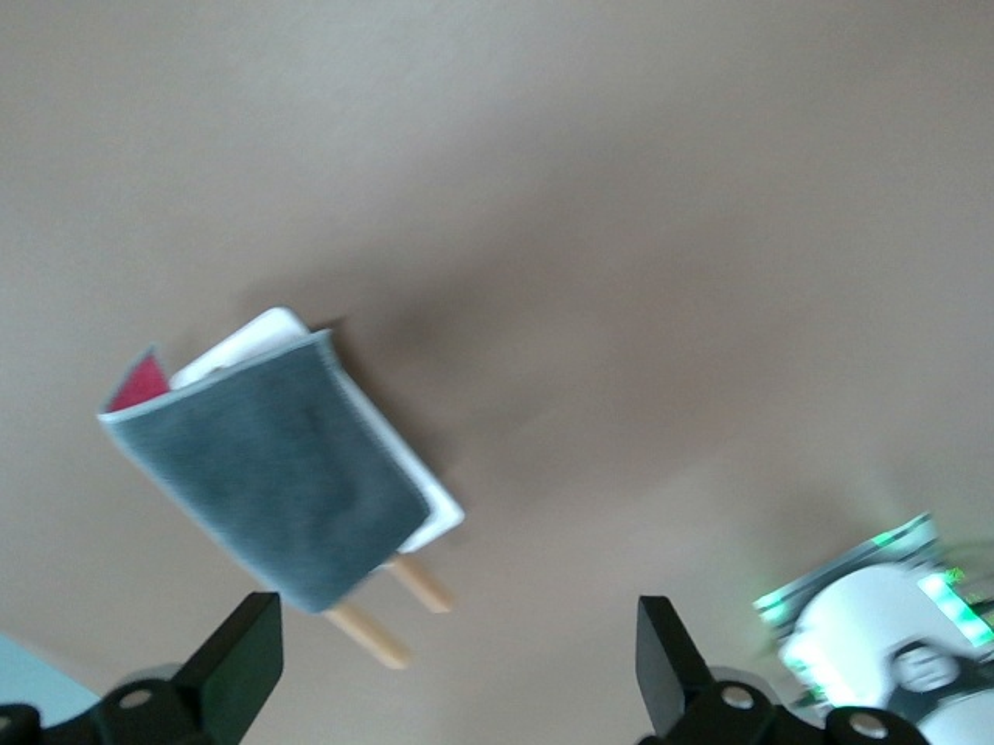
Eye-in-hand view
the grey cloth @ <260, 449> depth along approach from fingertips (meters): 0.194
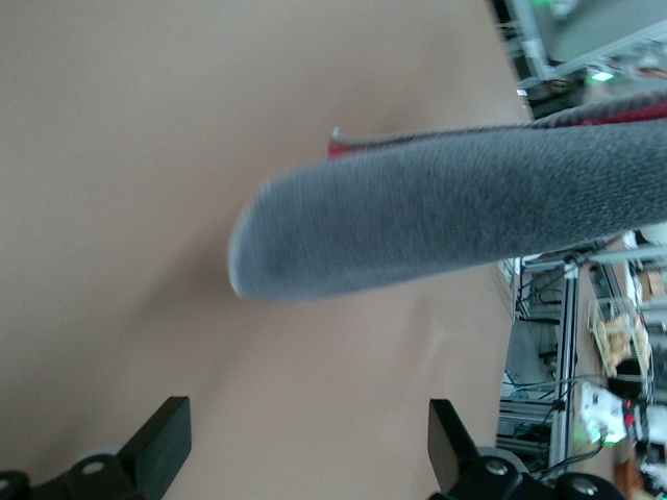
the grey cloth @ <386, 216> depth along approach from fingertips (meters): 0.067
